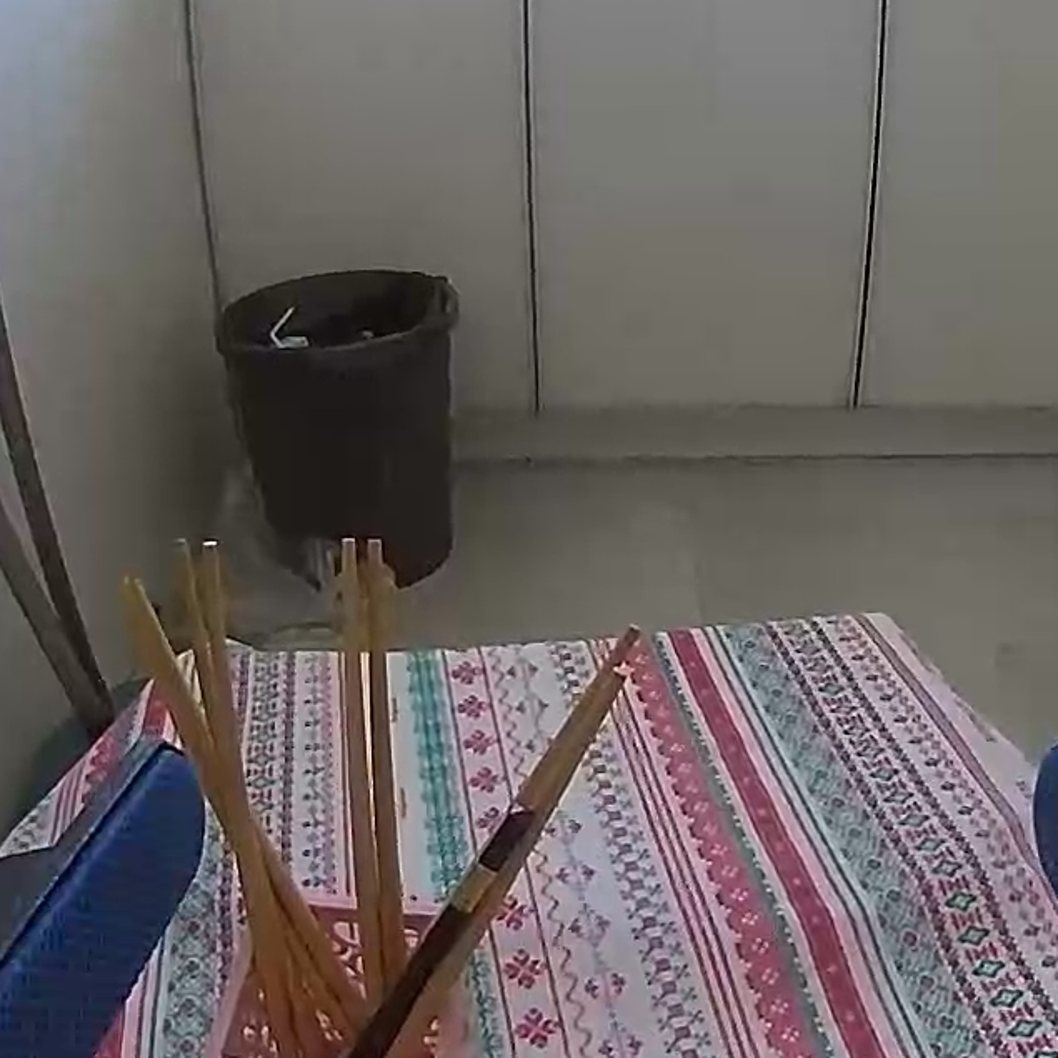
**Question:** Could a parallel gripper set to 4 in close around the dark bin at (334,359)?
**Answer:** no

